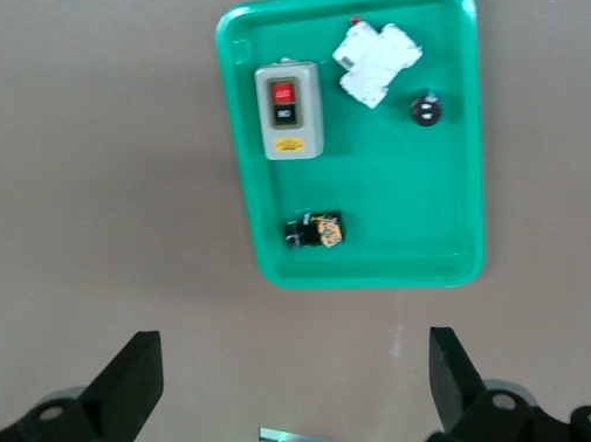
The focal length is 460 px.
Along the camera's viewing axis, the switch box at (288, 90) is 17.8 inches out.
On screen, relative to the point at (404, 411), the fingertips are higher.
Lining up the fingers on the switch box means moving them 1.1 inches to the left and 4.4 inches up.
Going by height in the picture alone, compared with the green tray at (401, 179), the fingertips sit lower.
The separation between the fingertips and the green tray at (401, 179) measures 14.2 inches.
